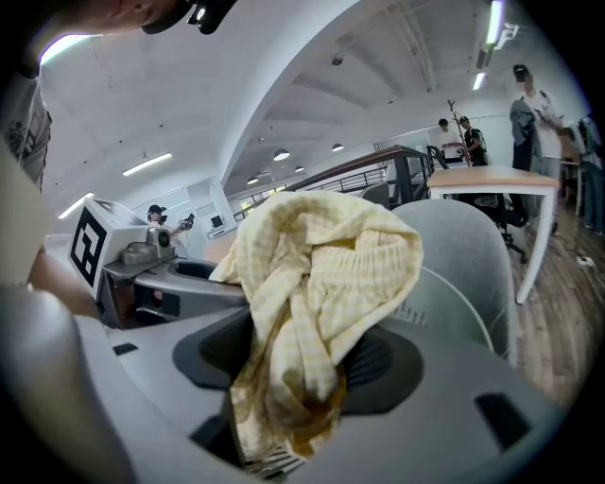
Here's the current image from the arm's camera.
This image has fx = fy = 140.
What's the depth to the spot at (209, 210)?
(1) 6.8m (2) 3.8m
Answer: 2
What's the depth to the spot at (173, 203)?
(1) 5.1m (2) 3.0m
Answer: 2
What's the depth to the spot at (220, 165)?
(1) 2.2m (2) 3.1m (3) 4.6m (4) 1.5m
Answer: 2
What's the depth to the spot at (231, 134)?
(1) 2.0m (2) 1.2m
Answer: 1
What's the depth to the spot at (177, 165)?
(1) 1.8m (2) 6.7m (3) 2.8m (4) 4.3m
Answer: 3
What's the depth to the spot at (367, 129)?
(1) 4.1m (2) 15.6m (3) 2.1m (4) 8.0m
Answer: 1
Depth estimate for the spot at (206, 200), please.
(1) 6.5m (2) 11.4m (3) 3.7m (4) 20.0m
Answer: 3
